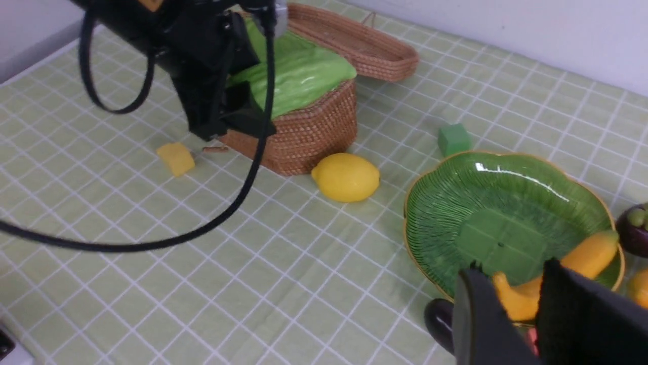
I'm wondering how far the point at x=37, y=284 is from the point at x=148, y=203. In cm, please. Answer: About 16.6 cm, straight-line.
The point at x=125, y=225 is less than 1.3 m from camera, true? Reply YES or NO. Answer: YES
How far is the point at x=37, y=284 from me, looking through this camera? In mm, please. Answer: About 580 mm.
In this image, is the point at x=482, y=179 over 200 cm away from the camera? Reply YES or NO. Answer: NO
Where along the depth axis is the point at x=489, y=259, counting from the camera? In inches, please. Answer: Estimated at 22.2 in.
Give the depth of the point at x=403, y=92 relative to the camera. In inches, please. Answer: Roughly 30.4 in.
